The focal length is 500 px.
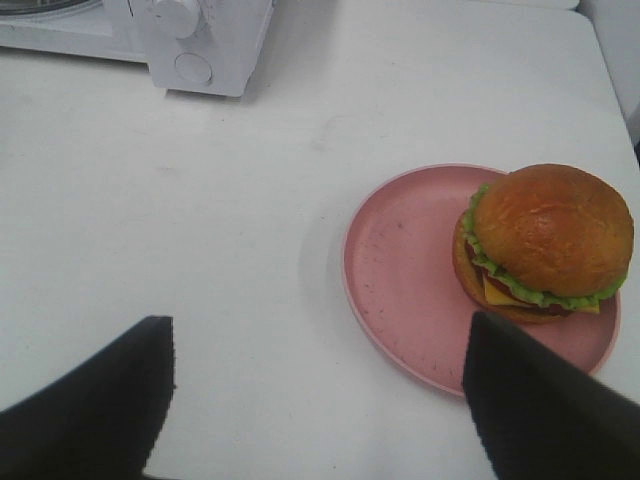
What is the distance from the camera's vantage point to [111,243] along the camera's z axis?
0.422m

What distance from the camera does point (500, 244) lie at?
0.347m

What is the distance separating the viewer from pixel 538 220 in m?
0.339

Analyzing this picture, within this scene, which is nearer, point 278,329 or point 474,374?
point 474,374

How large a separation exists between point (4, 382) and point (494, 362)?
0.367m

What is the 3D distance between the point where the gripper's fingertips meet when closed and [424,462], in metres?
0.258

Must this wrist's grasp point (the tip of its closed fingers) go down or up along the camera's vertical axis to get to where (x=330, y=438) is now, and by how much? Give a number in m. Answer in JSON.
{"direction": "down", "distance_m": 0.116}

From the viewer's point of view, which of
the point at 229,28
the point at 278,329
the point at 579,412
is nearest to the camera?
the point at 579,412

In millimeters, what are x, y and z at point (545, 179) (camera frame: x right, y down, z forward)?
(158, -29, 352)

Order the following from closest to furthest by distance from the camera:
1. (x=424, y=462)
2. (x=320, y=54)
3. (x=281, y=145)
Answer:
(x=424, y=462)
(x=281, y=145)
(x=320, y=54)

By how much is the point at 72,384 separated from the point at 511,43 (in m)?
0.638

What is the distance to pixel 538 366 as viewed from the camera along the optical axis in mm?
91

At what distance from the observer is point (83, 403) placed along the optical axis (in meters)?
0.078

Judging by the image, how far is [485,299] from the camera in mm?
371

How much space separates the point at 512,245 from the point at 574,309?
0.068 m

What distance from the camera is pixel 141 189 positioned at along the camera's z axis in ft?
1.497

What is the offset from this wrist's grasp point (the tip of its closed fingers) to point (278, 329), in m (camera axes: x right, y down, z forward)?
(-0.032, 0.052, 0.262)

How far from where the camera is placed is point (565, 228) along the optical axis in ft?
1.100

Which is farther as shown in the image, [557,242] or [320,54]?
[320,54]

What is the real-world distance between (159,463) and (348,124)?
0.346m

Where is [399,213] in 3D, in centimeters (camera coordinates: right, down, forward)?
(7.0, -0.6, 44.1)

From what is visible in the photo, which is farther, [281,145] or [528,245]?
[281,145]

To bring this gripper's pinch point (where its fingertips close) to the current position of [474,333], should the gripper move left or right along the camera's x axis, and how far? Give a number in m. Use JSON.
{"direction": "right", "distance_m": 0.035}

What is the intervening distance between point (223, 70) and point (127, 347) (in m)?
0.424

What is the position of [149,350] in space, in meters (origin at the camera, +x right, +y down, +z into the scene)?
(-0.034, 0.026, 0.101)

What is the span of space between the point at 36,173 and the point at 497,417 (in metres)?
0.473

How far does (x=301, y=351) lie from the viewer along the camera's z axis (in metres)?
0.373
